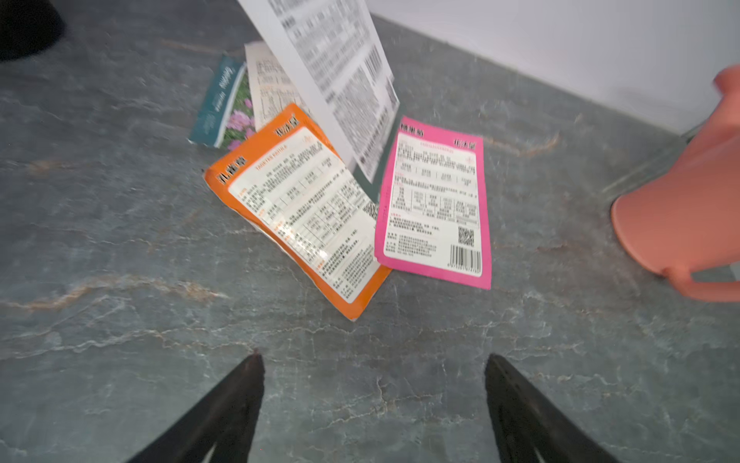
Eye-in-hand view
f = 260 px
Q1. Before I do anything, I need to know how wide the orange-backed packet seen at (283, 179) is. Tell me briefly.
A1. My estimate is 9.2 cm.

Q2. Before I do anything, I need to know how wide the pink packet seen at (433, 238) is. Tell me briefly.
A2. My estimate is 11.3 cm.

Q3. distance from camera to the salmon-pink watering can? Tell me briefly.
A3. About 24.7 cm from the camera.

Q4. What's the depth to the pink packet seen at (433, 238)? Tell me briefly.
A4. I'd estimate 24.6 cm.

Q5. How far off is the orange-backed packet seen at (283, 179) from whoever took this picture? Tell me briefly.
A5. Its depth is about 23.3 cm.

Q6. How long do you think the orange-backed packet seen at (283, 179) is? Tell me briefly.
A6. Looks like 17.3 cm.

